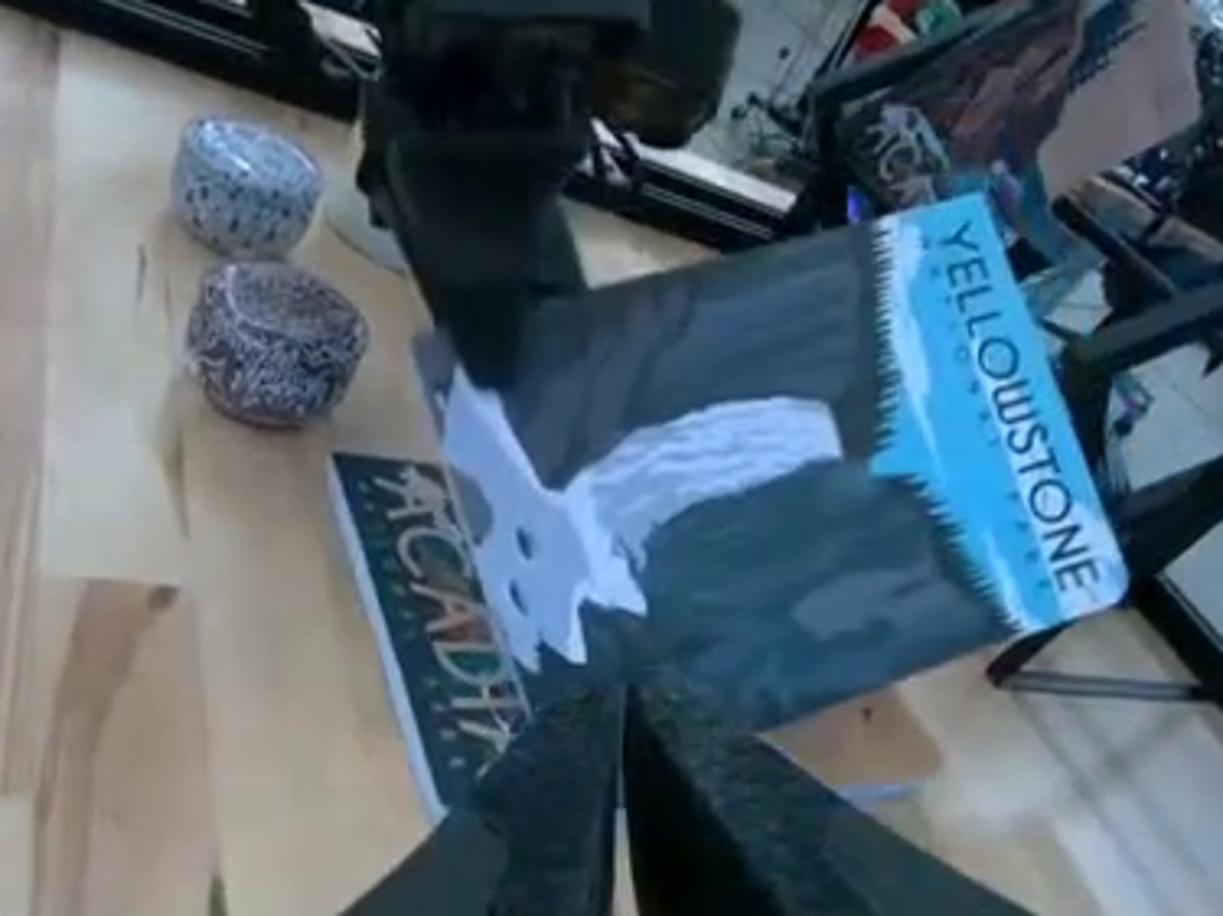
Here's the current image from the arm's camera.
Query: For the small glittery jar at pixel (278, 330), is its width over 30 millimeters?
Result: Yes
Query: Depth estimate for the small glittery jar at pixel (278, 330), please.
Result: 36.4 centimeters.
